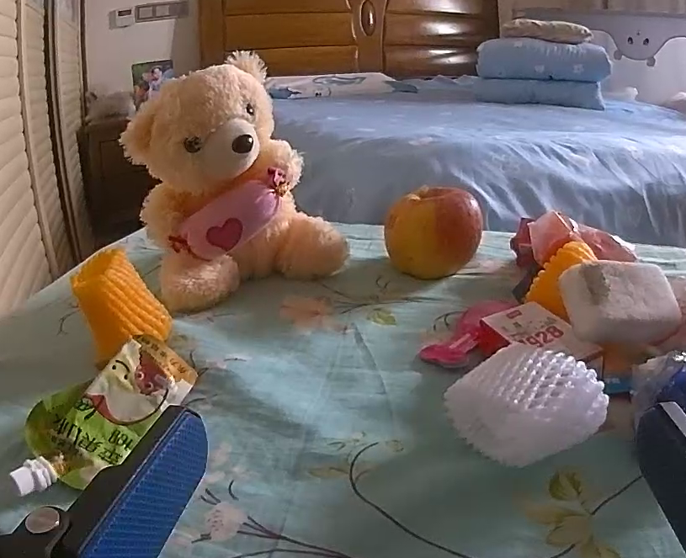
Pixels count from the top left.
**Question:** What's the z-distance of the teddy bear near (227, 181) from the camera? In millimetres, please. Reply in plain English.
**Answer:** It's about 434 mm away.

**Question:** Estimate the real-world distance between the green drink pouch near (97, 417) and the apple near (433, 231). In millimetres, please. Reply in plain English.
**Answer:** They're about 318 mm apart.

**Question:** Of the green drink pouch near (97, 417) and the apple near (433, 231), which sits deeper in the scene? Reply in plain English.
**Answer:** The apple is further away.

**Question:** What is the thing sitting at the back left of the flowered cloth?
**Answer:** It is a cream-coloured teddy bear.

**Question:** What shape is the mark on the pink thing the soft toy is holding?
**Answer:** It is heart-shaped.

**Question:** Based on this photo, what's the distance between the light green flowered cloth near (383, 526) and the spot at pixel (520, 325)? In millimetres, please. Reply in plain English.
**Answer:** ~176 mm

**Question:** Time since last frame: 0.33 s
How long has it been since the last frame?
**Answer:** 0.33 s

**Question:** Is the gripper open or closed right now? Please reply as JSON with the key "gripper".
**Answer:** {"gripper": "open"}

